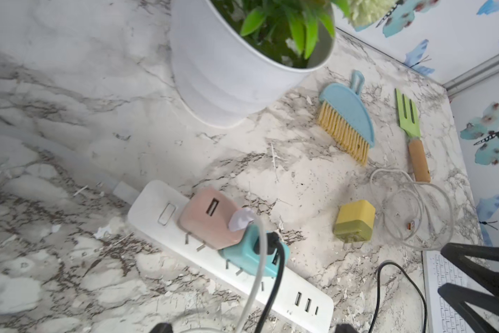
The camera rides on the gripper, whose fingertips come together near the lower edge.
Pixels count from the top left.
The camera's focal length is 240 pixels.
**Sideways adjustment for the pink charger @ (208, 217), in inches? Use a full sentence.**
With respect to the gripper tips, the lateral displacement of the pink charger @ (208, 217) is 1.2 inches left.

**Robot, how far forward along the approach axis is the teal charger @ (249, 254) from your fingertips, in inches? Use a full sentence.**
Projected onto the approach axis, the distance from the fingertips to the teal charger @ (249, 254) comes to 2.9 inches.

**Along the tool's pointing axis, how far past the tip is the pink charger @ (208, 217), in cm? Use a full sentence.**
The pink charger @ (208, 217) lies ahead of the gripper tips, along the gripper axis, by 7.7 centimetres.

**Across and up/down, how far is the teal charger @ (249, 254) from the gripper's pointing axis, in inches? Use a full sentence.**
Aligning the claw with the teal charger @ (249, 254) in gripper coordinates takes 0.1 inches left and 1.0 inches down.

